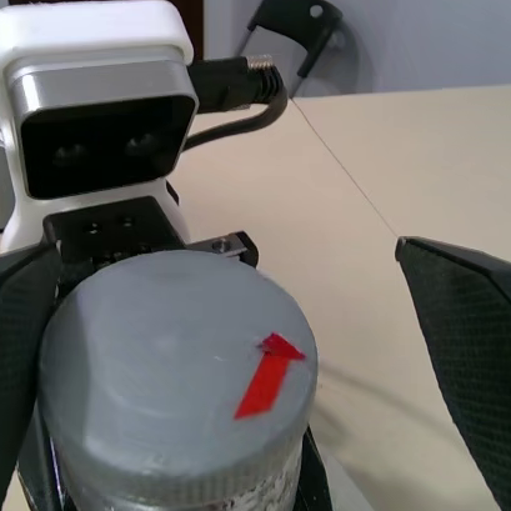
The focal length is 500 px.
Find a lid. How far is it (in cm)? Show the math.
Position in the image: (171, 379)
Edges: (39, 382), (316, 382)
Size in the image = 316 - 39 = 277 px
Physical size ≈ 4.4 cm
Depth = focal length × physical size / size in the image = 500 × 4.4 / 277 = 7.9 cm
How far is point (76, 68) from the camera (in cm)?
10.6
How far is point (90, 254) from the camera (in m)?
0.13
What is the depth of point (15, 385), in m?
0.07
